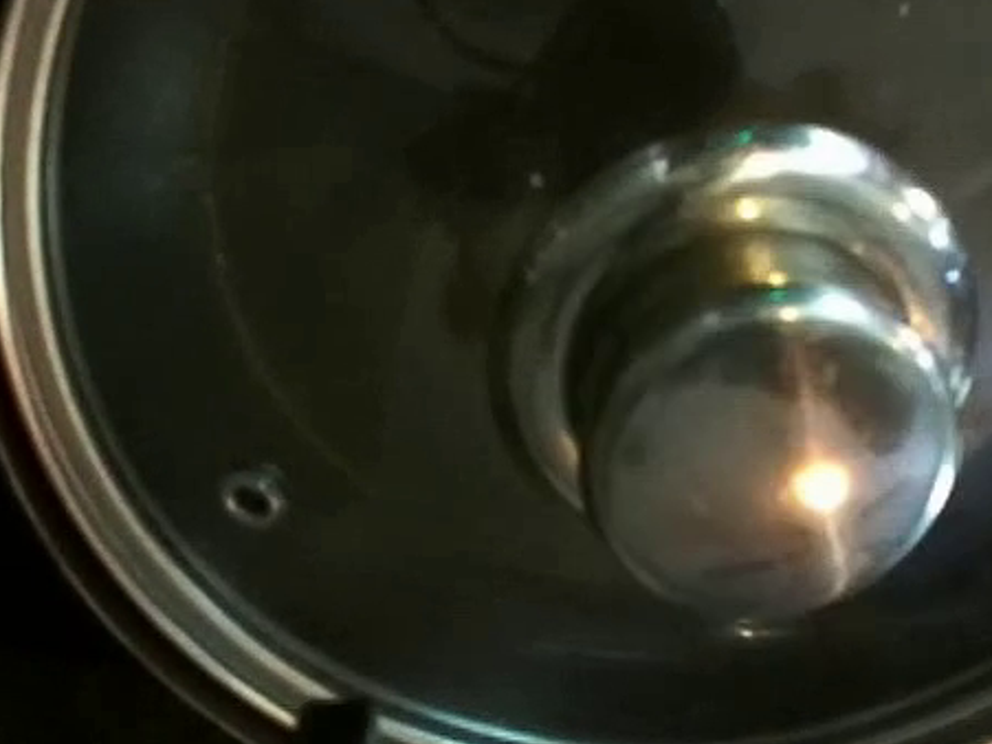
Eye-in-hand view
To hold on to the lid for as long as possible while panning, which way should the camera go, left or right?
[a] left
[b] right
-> b
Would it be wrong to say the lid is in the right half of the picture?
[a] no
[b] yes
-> a
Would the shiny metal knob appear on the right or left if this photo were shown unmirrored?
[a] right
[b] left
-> a
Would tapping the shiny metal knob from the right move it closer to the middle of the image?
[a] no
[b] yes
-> b
